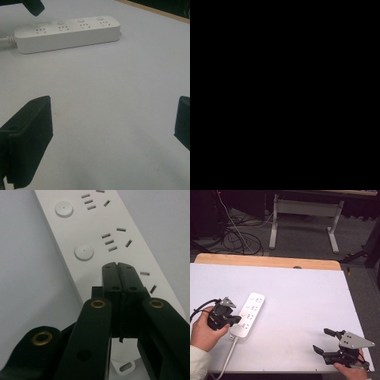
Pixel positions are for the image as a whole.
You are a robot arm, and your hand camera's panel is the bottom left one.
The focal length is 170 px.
Prompt: width of the button at (x=83, y=252)? Reply in plain English.
Response: roughly 1.4 cm

Prompt: Could you estimate how far the button at (x=83, y=252) is from the camera? Reply in plain English.
Response: Close to 13.3 cm.

Prompt: What distance separates the strip at (x=107, y=241) from the button at (x=83, y=252)? Reply in plain English.
Response: My estimate is 2.2 cm.

Prompt: The strip at (x=107, y=241) is how far from the camera? Reply in plain English.
Response: Around 13.9 cm.

